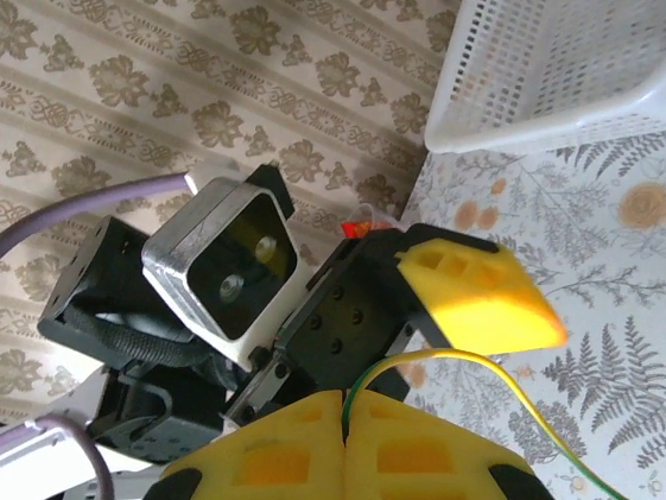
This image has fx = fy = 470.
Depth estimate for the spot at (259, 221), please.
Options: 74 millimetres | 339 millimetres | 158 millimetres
158 millimetres
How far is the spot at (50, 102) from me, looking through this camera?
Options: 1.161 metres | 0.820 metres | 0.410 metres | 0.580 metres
0.580 metres
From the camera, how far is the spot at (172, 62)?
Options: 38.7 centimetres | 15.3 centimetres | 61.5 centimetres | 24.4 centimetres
61.5 centimetres
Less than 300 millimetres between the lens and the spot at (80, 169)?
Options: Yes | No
No
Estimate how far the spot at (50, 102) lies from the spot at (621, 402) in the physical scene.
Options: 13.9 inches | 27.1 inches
27.1 inches
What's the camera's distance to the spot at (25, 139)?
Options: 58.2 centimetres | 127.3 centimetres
58.2 centimetres
